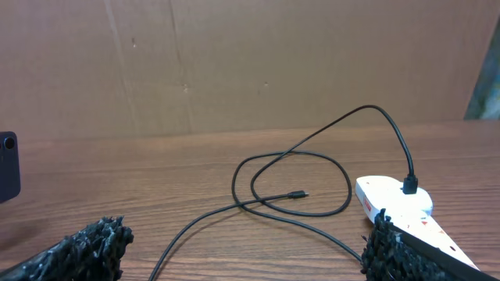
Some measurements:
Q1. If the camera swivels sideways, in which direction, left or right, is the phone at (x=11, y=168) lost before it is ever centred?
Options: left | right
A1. right

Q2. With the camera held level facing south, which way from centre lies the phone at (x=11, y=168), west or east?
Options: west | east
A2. east

